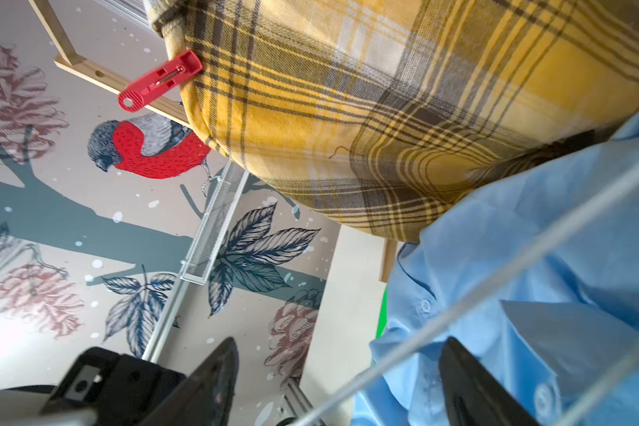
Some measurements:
Question: Is the target, the yellow plaid shirt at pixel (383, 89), left or right of where the fingers are?
Answer: right

Question: Tool tip moves 200mm along its heading. Still short of the red clothespin afterwards?
Answer: no

Question: need to line the fingers up with the red clothespin, which way, left or right?
Answer: left

Question: Along the gripper's pointing direction, how far is the fingertip plane from the yellow plaid shirt in millimetres?
Answer: 149mm

Question: Should the arm shift up or down, in the image from its camera, to be aimed at the red clothespin?
Answer: up

